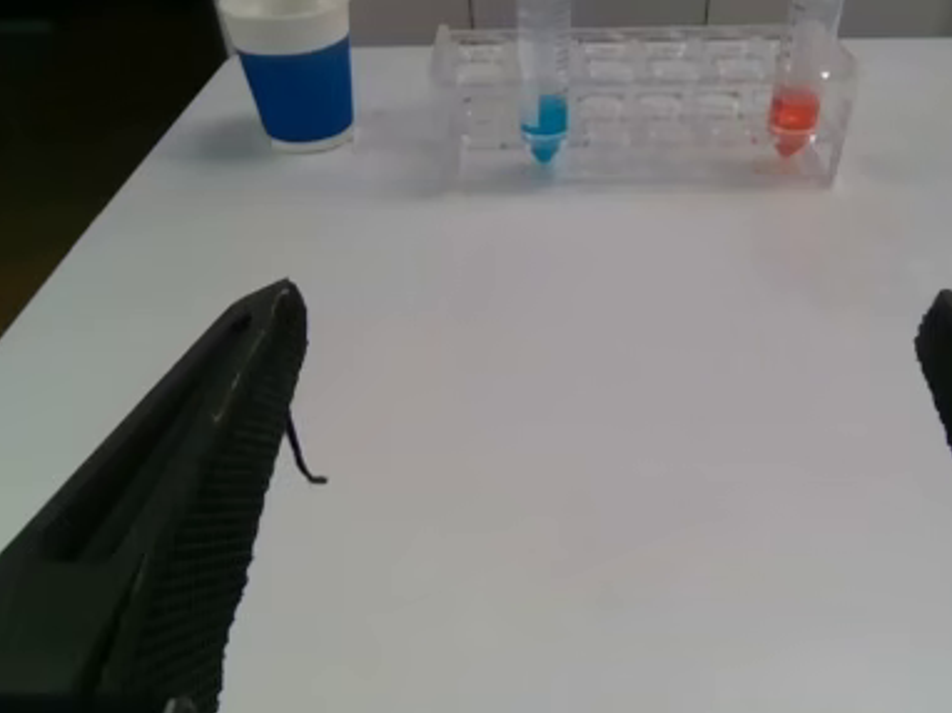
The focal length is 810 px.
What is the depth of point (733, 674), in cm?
25.6
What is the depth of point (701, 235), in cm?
44.1
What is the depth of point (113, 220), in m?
0.467
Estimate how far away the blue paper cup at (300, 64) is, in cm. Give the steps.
Physical size ≈ 6.1 cm
Edge pixels: (245, 67), (347, 62)
Size in pixels = sqrt((347 - 245)^2 + (67 - 62)^2) = 102 px
Depth = focal length * physical size / size in pixels = 810 * 6.1 / 102 = 48.4 cm
